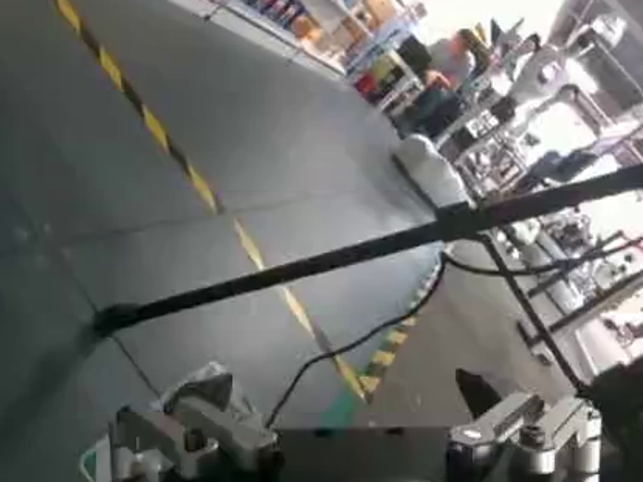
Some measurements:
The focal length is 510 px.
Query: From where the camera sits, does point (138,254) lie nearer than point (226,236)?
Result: Yes.
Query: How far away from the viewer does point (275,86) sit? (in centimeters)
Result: Around 190.0 centimetres.
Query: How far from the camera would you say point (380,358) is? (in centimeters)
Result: Looks like 114.3 centimetres.
